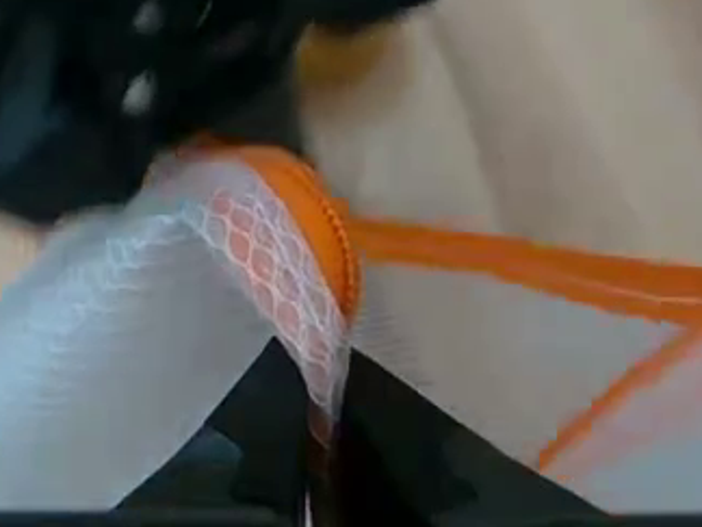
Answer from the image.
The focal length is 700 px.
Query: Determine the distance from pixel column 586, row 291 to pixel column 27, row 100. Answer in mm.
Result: Somewhere around 202 mm.
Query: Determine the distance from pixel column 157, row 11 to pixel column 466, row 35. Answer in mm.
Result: Somewhere around 180 mm.
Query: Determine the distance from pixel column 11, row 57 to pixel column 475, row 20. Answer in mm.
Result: Somewhere around 225 mm.
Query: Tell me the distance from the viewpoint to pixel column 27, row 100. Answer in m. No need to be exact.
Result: Pixel column 27, row 100 sits about 0.15 m away.
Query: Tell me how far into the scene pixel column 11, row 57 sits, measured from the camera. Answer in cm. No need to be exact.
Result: Around 15 cm.
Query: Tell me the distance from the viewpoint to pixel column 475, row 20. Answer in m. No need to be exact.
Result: It's roughly 0.32 m from the lens.
